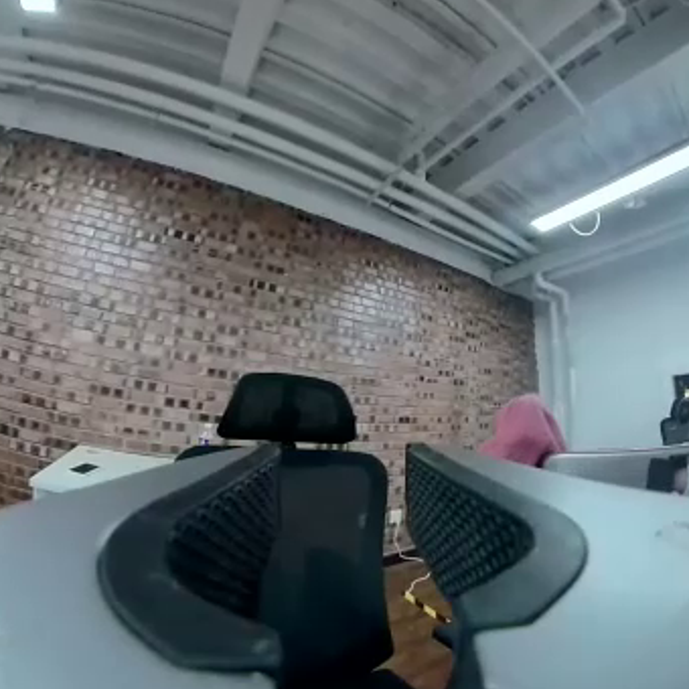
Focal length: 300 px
Measure the width of the black headrest @ (282, 408) from the image.
[1] 0.168 m
[2] 0.787 m
[3] 1.707 m
[4] 0.363 m

1

The black headrest @ (282, 408) — real length?
[1] 0.300 m
[2] 0.181 m

1

